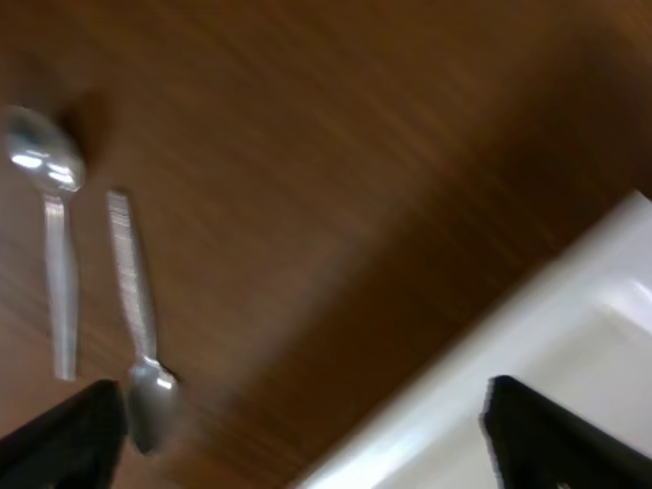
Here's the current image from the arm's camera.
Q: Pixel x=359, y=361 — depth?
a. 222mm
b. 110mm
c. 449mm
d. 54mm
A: a
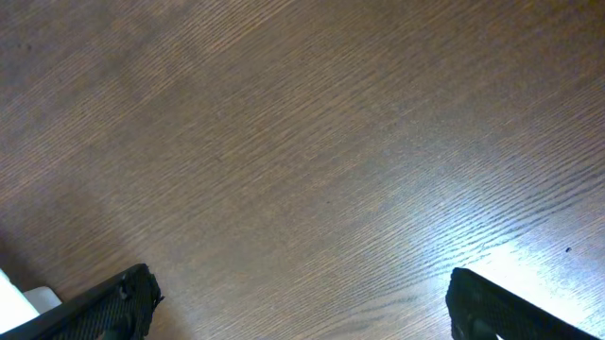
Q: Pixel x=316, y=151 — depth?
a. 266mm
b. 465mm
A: a
